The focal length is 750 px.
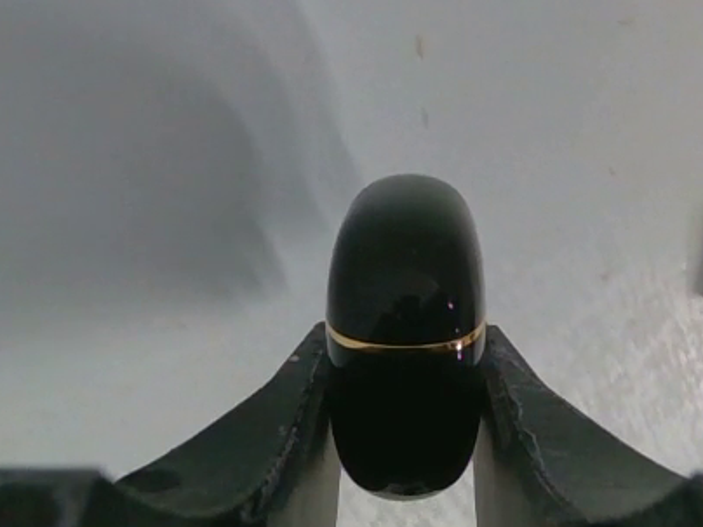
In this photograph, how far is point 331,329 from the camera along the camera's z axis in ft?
0.335

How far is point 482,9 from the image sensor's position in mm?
157

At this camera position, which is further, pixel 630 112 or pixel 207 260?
pixel 630 112

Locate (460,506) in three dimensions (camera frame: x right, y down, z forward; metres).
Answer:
(0.029, 0.064, 0.198)

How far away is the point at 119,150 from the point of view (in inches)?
5.40

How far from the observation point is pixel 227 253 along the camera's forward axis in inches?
5.95

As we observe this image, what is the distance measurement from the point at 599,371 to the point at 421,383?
12.3 centimetres

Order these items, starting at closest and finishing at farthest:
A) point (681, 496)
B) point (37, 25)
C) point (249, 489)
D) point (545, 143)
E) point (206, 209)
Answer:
point (681, 496)
point (249, 489)
point (37, 25)
point (206, 209)
point (545, 143)

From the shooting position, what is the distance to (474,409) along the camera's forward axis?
0.347 ft

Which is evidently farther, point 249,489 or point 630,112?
point 630,112

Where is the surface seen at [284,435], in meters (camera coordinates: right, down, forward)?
(-0.008, 0.021, 0.092)

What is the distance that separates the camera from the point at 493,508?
106 millimetres

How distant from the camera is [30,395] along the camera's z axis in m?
0.144

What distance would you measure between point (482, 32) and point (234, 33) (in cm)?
5.4

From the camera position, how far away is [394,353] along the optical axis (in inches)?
3.86

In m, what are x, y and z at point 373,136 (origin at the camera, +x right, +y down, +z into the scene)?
(0.005, -0.027, 0.156)

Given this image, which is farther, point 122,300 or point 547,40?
point 547,40

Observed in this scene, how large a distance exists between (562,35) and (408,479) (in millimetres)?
111

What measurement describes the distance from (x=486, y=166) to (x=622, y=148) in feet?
0.136

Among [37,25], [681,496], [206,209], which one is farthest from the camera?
[206,209]

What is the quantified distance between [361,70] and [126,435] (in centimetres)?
8.7

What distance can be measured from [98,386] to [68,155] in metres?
0.045

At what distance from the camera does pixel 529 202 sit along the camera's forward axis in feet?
0.584
